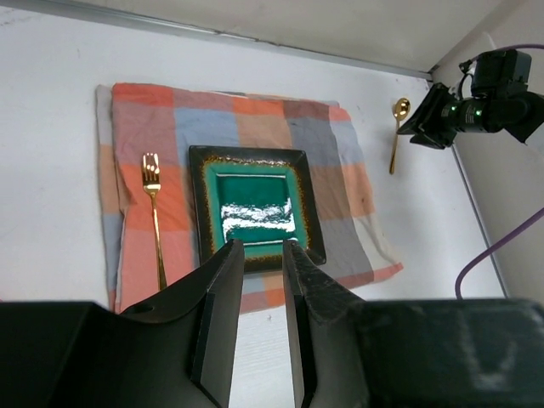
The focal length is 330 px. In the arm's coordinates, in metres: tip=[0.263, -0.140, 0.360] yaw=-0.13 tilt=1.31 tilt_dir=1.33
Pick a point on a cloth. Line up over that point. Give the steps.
Cloth: at (142, 118)
Spot straight below the gripper: (170, 314)
Error right in the picture ≈ -0.077 m
Error up in the picture ≈ 0.281 m
Picture right, in the arm's axes = (cos(yaw), sin(yaw)) = (cos(-0.13), sin(-0.13)) = (0.992, -0.130)
Picture up, in the arm's axes = (-sin(yaw), cos(yaw)) = (0.130, 0.992)
Move = error right · picture right + error up · picture up = -0.077 · (0.992, -0.130) + 0.281 · (0.130, 0.992) = (-0.040, 0.289) m
Target = tip + move = (0.263, -0.140) + (-0.040, 0.289) = (0.223, 0.149) m
Distance to move = √((-0.040)² + 0.289²) = 0.292 m
Lined up before the move (within 0.02 m)? 0.292 ≥ 0.02, so no
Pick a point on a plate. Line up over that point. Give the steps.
Plate: at (253, 193)
Spot straight below the gripper: (170, 314)
Error right in the picture ≈ 0.109 m
Error up in the picture ≈ 0.194 m
Picture right, in the arm's axes = (cos(yaw), sin(yaw)) = (cos(-0.13), sin(-0.13)) = (0.992, -0.130)
Picture up, in the arm's axes = (-sin(yaw), cos(yaw)) = (0.130, 0.992)
Move = error right · picture right + error up · picture up = 0.109 · (0.992, -0.130) + 0.194 · (0.130, 0.992) = (0.133, 0.178) m
Target = tip + move = (0.263, -0.140) + (0.133, 0.178) = (0.396, 0.038) m
Distance to move = √(0.133² + 0.178²) = 0.222 m
Lined up before the move (within 0.02 m)? 0.222 ≥ 0.02, so no
